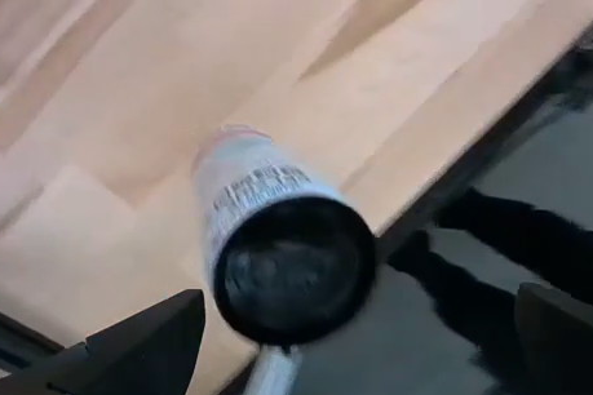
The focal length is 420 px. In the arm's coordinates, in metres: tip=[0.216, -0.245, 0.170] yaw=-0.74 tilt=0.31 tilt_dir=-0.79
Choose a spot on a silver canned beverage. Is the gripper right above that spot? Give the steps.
Silver canned beverage: pixel (288, 238)
Where the gripper would land: (318, 263)
Offset right in the picture ≈ -0.009 m
Offset up in the picture ≈ 0.010 m
Picture right, in the arm's axes = (cos(yaw), sin(yaw)) = (cos(-0.74), sin(-0.74)) = (0.738, -0.674)
Picture up, in the arm's axes = (-sin(yaw), cos(yaw)) = (0.674, 0.738)
Move = offset right × picture right + offset up × picture up = -0.009 × (0.738, -0.674) + 0.010 × (0.674, 0.738) = (0.000, 0.013) m
New position = tip + move = (0.216, -0.245) + (0.000, 0.013) = (0.216, -0.232) m
Length of the move = √(0.000² + 0.013²) = 0.013 m
Lined up (within 0.02 m)? 0.013 < 0.02, so yes
